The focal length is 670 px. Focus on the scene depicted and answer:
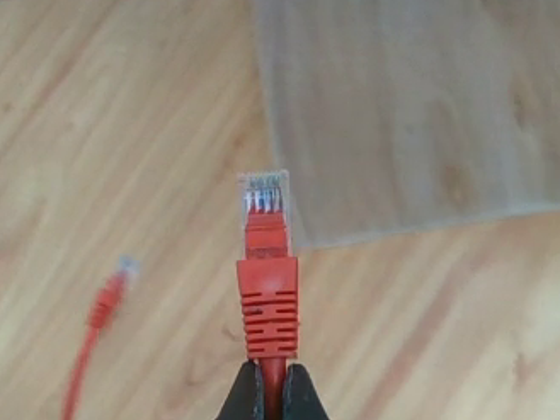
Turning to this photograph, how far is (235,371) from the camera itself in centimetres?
42.5

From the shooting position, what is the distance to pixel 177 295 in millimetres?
444

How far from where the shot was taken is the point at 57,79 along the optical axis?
50.0 cm

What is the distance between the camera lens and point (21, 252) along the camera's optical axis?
18.36 inches

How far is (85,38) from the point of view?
50.6 centimetres

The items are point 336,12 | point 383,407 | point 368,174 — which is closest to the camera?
point 383,407

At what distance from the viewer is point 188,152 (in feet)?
1.546

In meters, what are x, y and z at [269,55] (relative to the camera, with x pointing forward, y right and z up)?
(0.472, -0.007, 0.105)

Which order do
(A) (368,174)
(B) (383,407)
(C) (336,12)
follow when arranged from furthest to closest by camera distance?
(C) (336,12) → (A) (368,174) → (B) (383,407)

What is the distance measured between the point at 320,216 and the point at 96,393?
0.190 m

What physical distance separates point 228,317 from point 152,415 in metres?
0.082

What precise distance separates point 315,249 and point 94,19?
241 mm

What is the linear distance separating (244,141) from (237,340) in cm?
13.7

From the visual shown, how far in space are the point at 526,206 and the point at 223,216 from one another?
197mm

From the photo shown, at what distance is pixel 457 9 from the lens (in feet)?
1.517

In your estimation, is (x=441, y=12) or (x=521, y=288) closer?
(x=521, y=288)

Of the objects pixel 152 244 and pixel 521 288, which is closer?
pixel 521 288

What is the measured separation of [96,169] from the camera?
476 mm

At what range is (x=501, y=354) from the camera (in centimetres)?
40.9

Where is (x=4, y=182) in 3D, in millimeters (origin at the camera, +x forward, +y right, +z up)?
(482, -198, 19)

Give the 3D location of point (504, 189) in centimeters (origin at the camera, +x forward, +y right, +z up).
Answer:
(42.6, 14.3, 1.2)

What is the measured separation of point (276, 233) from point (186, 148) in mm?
337

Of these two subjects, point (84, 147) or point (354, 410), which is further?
point (84, 147)
